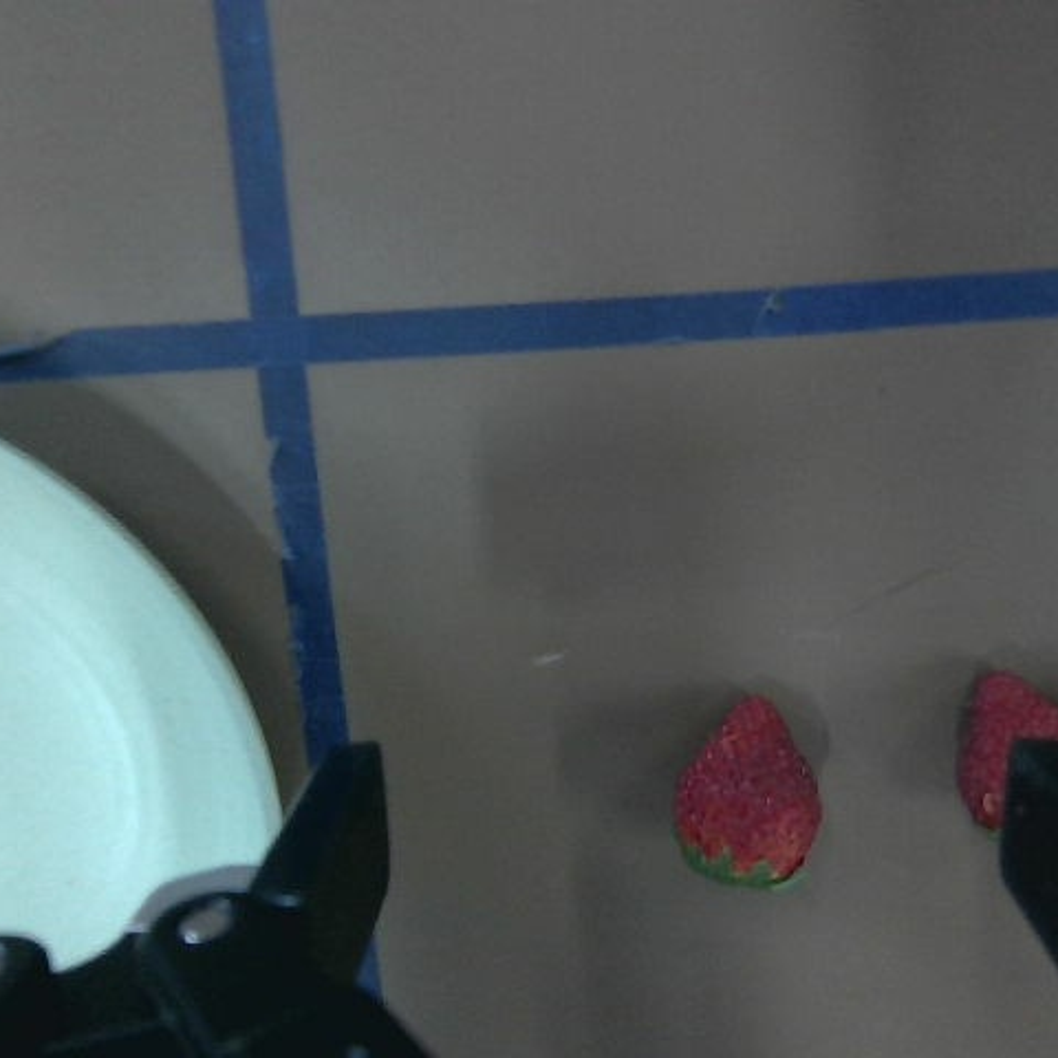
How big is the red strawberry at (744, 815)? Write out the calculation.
True size ≈ 3.2 cm
Edge pixels: (702, 871), (796, 748)
Size in pixels = sqrt((796 - 702)^2 + (871 - 748)^2) = 155 px
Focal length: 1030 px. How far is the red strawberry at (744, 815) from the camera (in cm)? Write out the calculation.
Distance = focal length * true size / size in pixels = 1030 * 3.2 / 155 = 21.3 cm
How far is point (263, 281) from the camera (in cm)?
20.3
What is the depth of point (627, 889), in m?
0.24
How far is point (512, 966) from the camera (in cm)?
24.7
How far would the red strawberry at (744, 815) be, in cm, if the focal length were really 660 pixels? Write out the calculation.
Distance = focal length * true size / size in pixels = 660 * 3.2 / 155 = 13.6 cm
